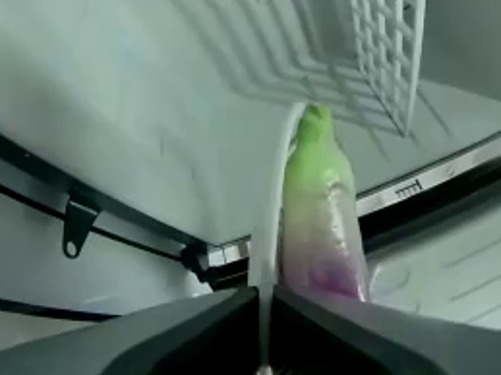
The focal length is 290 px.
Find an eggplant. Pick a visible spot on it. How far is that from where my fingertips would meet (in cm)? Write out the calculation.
Where the fingertips would meet: pixel (276, 281), depth ≈ 11.0 cm
Eggplant: pixel (318, 217), depth ≈ 11.1 cm
Forward = object depth - fingertip depth = 11.1 - 11.0 = 0.1 cm
Right of the fingertips ≈ 1.6 cm
Down from the fingertips ≈ -2.6 cm
Straight-line distance = sqrt(forward^2 + right^2 + down^2) = sqrt(0.1^2 + 1.6^2 + (-2.6)^2) = 3.1 cm
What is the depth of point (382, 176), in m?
0.313
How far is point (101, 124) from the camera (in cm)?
21.3
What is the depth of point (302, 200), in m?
0.113
